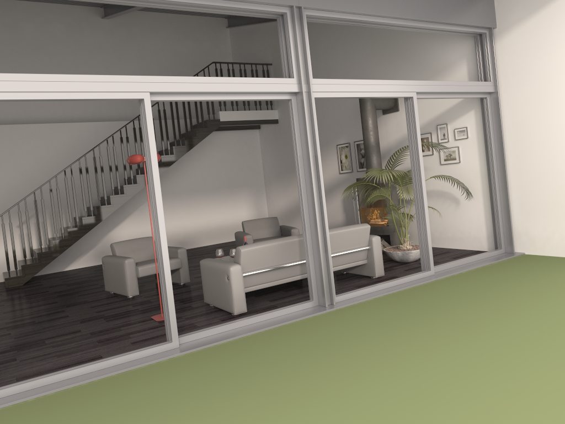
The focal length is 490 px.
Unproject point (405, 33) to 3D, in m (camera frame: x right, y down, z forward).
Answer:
(2.01, -2.59, 7.95)

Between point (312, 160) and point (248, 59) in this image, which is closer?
point (312, 160)

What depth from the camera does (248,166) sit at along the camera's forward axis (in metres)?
12.2

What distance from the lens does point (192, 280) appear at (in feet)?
24.2

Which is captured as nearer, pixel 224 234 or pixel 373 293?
pixel 373 293

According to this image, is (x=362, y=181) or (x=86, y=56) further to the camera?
(x=86, y=56)

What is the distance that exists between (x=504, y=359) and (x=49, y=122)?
10378 mm

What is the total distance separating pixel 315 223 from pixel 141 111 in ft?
6.58

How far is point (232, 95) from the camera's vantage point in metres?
4.64

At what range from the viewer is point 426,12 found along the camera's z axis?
5878 millimetres

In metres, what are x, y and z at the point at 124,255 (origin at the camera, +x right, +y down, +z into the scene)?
(-2.30, 0.91, 7.10)

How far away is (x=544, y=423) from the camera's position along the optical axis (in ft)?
8.05

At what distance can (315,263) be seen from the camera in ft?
16.5

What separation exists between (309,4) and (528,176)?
12.2 ft

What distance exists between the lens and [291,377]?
3367mm

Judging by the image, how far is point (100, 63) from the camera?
37.4 feet

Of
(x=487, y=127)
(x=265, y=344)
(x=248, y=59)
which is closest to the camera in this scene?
(x=265, y=344)

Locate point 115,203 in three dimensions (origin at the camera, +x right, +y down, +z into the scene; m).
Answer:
(-3.27, 0.20, 9.55)

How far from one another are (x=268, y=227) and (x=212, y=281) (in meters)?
3.23

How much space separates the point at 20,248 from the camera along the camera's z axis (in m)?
9.54

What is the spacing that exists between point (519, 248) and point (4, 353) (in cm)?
626

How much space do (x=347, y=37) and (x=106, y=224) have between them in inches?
246

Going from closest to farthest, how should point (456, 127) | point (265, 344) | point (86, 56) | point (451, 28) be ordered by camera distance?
point (265, 344)
point (451, 28)
point (456, 127)
point (86, 56)
